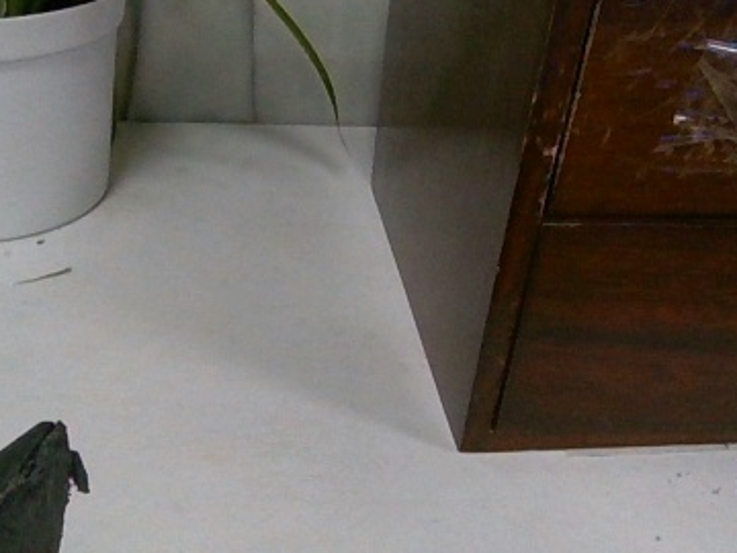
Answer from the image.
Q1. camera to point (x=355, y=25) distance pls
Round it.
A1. Roughly 58 cm.

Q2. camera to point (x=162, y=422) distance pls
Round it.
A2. Roughly 34 cm.

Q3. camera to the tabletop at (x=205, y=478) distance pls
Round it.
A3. Roughly 32 cm.

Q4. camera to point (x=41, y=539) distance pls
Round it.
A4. Roughly 9 cm.

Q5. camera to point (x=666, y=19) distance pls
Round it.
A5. Roughly 25 cm.

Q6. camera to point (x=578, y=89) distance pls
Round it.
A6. Roughly 26 cm.

